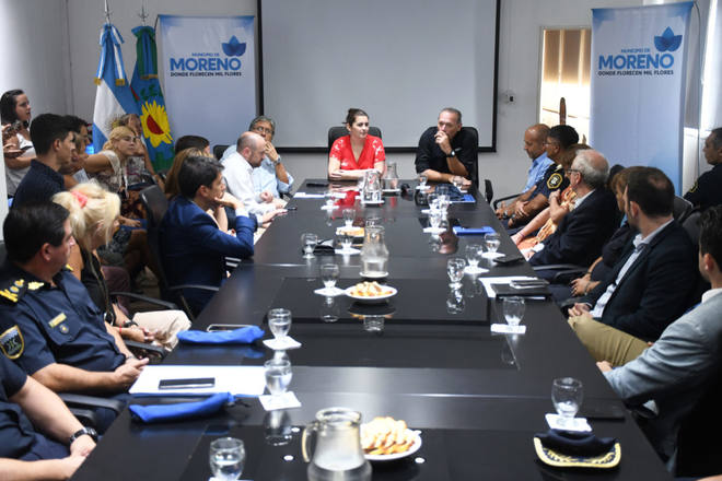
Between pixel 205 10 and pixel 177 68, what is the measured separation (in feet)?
2.56

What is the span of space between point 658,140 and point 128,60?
5.22m

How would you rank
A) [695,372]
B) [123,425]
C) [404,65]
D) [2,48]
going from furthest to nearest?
[404,65] → [2,48] → [695,372] → [123,425]

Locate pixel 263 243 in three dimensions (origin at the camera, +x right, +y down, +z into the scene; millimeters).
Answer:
(-492, 14, 3838)

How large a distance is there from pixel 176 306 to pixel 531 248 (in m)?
2.24

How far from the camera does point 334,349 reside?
2244mm

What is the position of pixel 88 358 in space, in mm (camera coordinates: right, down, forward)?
(-884, 381, 2475)

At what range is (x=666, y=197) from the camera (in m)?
2.97

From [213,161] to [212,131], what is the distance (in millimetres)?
4083

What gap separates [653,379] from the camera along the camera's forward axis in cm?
216

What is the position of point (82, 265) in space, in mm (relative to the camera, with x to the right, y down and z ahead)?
(-1046, 92, 2869)

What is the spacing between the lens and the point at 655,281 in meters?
2.90

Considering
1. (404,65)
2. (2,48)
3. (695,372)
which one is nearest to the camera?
(695,372)

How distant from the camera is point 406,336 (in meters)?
2.37

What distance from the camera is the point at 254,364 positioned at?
2119 mm

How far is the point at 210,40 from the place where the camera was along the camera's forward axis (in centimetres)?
741

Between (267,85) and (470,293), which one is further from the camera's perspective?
(267,85)

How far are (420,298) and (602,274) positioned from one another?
1352 mm

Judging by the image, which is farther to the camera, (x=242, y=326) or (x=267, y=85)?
(x=267, y=85)

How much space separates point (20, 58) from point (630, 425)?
6.66 meters

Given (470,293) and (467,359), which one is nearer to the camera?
(467,359)

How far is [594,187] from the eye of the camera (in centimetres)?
412

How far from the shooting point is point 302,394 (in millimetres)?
1921
